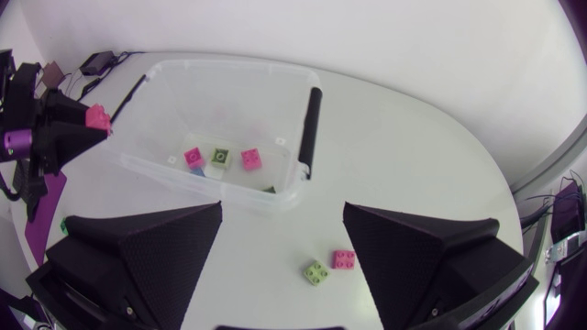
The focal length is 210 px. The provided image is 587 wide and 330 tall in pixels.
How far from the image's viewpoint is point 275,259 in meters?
0.308

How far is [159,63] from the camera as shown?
28.8cm

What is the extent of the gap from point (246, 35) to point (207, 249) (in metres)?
0.588

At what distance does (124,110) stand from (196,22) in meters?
0.434

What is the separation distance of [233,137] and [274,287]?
0.952 feet

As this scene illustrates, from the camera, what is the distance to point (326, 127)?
0.443 m

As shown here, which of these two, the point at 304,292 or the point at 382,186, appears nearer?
the point at 304,292

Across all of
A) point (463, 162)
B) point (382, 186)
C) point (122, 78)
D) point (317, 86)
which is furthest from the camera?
point (122, 78)

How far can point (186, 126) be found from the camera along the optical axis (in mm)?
409

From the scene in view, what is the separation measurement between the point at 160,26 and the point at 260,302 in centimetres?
83.1

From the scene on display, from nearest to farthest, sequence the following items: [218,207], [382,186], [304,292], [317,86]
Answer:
[218,207] → [317,86] → [304,292] → [382,186]

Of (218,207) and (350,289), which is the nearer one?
(218,207)

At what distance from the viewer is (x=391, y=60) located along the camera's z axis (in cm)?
45.9

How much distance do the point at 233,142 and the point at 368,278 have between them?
0.380 metres

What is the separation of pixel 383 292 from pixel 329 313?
285 mm

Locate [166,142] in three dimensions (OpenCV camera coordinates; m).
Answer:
(-0.237, -0.024, 0.368)

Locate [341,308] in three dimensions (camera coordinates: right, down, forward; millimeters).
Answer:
(92, 251, 263)

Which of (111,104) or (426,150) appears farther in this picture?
(111,104)

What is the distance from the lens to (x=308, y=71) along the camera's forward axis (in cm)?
26.6

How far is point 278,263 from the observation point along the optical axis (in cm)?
30.4

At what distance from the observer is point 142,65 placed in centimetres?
59.0

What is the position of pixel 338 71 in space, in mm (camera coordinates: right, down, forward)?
(152, -237, 547)

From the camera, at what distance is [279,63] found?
1.836 feet
